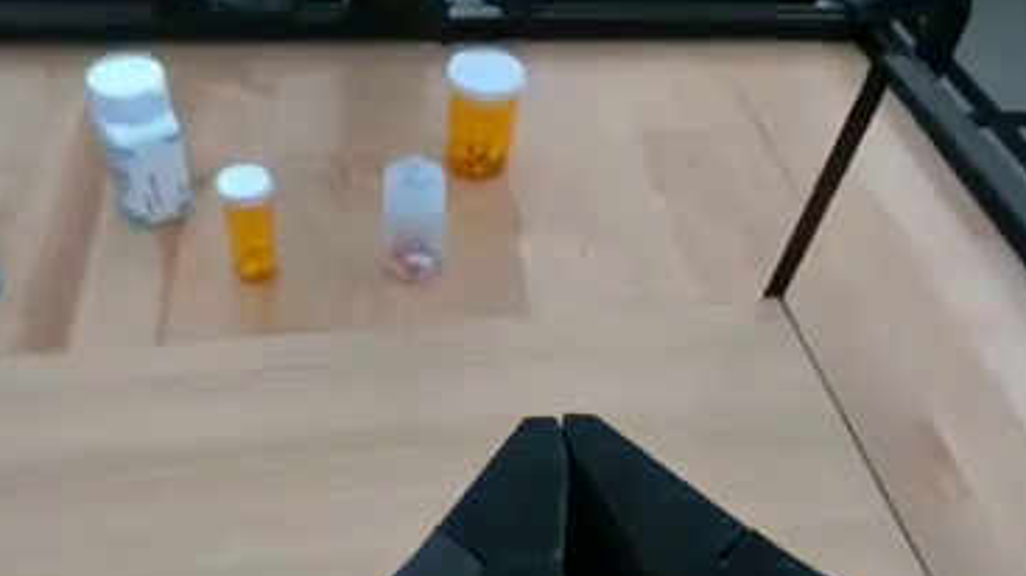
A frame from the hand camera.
Need the white bottle at column 124, row 79's length. -> Roughly 93 millimeters at its longest.
How wide is the white bottle at column 124, row 79, for grasping purposes? -> The white bottle at column 124, row 79: about 37 millimeters.
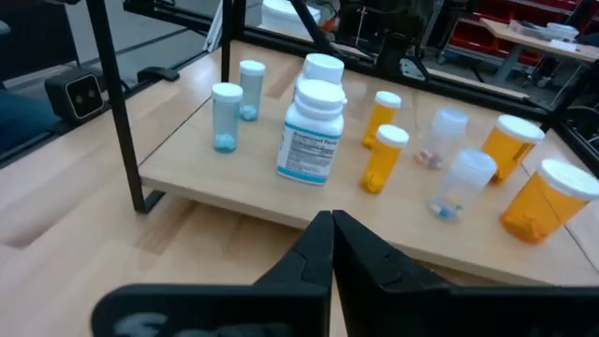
Need the small pale blue bottle at column 227, row 92's length. -> Roughly 66 millimeters at its longest.
How wide is the small pale blue bottle at column 227, row 92, for grasping purposes? -> The small pale blue bottle at column 227, row 92: about 22 millimeters.
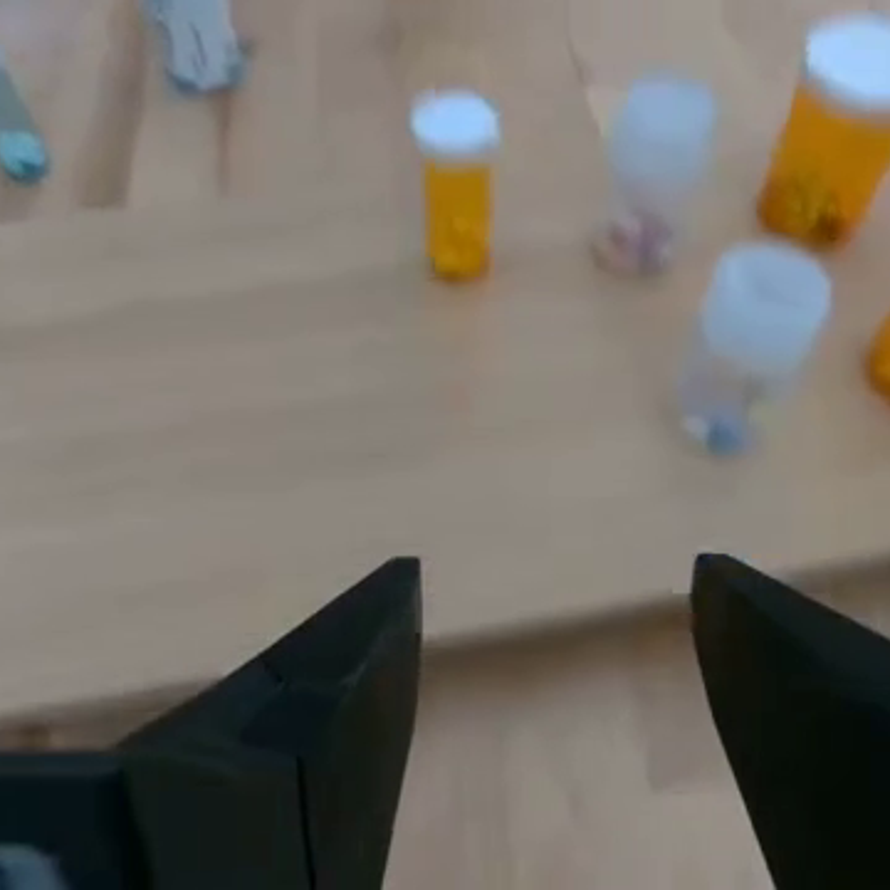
How wide is the translucent cap at column 767, row 297, for grasping purposes? -> The translucent cap at column 767, row 297: about 31 millimeters.
